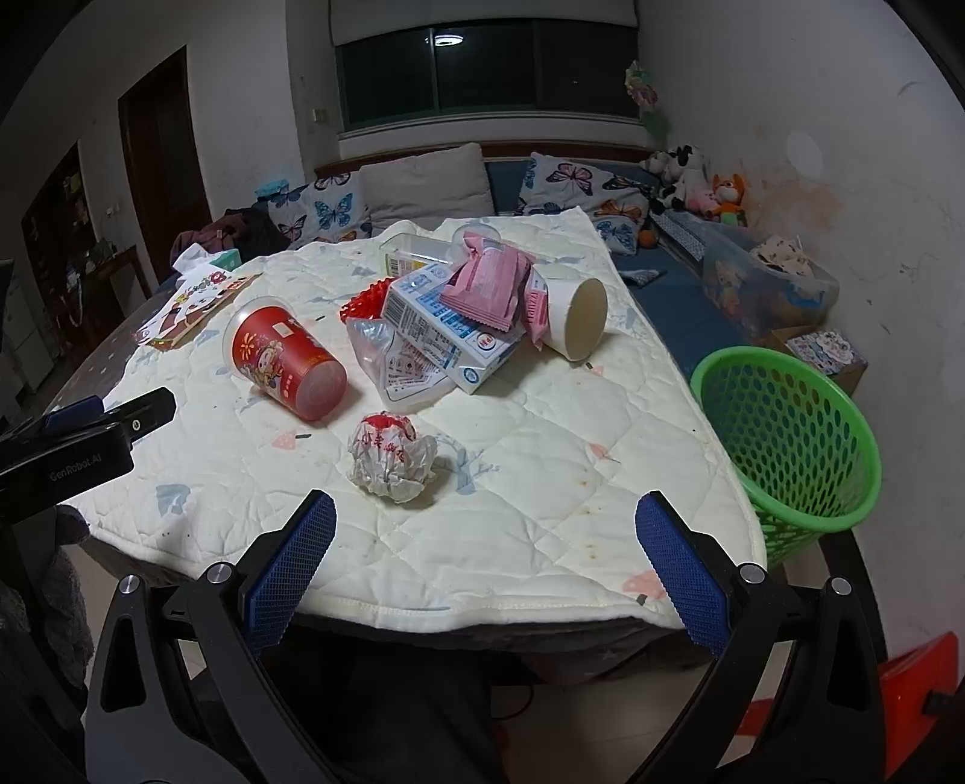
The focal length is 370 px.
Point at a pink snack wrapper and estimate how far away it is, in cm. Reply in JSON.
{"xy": [484, 289], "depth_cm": 28.6}
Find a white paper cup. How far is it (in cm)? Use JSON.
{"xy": [578, 303], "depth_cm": 30.2}
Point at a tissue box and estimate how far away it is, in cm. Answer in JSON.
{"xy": [457, 344], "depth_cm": 28.0}
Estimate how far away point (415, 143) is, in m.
2.03
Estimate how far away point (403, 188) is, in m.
1.50
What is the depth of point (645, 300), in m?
1.05
